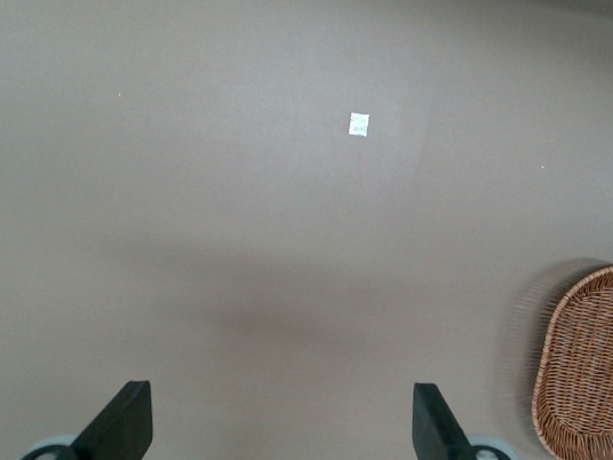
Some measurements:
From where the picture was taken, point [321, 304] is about 0.620 m away.
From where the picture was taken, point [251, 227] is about 0.602 m away.
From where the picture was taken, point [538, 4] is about 0.566 m away.
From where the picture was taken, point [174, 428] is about 0.637 m away.
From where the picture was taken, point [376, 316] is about 0.624 m away.
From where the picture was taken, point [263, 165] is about 0.590 m away.
